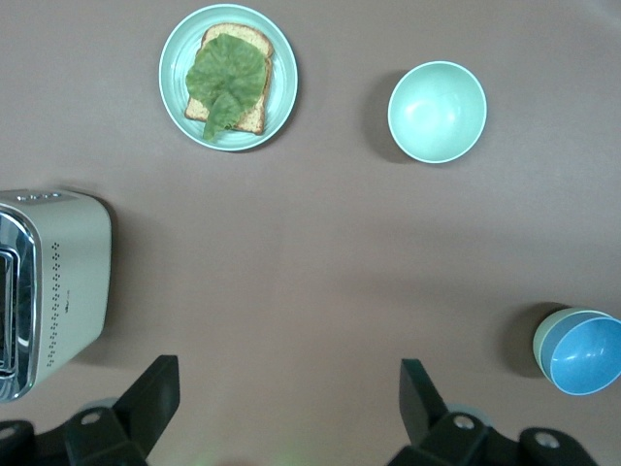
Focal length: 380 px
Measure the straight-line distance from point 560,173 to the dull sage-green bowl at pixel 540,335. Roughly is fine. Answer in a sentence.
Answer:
distance from point 560,173 to the dull sage-green bowl at pixel 540,335 is roughly 0.25 m
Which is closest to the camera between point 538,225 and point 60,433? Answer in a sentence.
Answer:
Of point 538,225 and point 60,433, the one in front from the camera's view is point 60,433.
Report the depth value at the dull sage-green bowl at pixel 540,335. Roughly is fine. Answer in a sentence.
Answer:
The z-distance from the camera to the dull sage-green bowl at pixel 540,335 is 0.58 m.
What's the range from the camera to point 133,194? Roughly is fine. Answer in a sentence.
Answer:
The depth of point 133,194 is 0.59 m.
